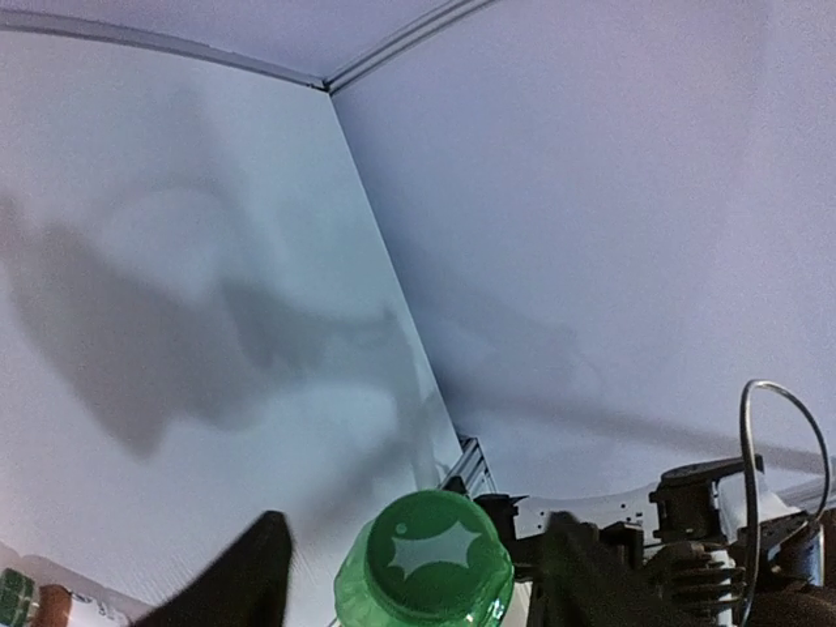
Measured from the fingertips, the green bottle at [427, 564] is 0.5 in away.
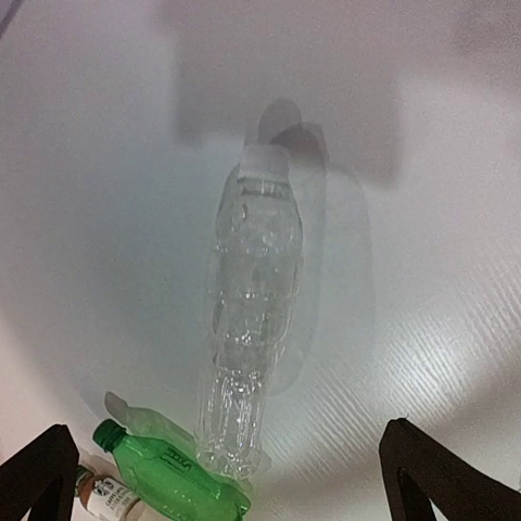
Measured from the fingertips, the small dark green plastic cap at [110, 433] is 10.6 in away.
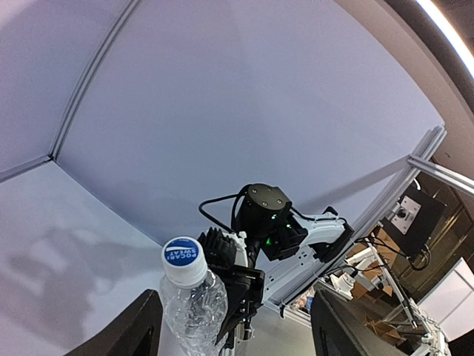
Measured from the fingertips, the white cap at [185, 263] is 2.9 in away.
